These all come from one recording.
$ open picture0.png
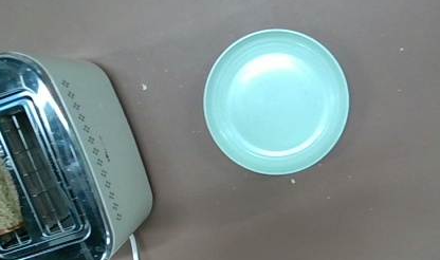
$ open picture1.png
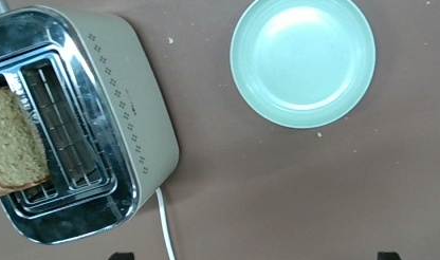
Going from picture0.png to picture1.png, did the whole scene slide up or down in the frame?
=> Up.
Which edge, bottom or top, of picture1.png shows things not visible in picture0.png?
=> Bottom.
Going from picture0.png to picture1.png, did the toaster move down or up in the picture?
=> Up.
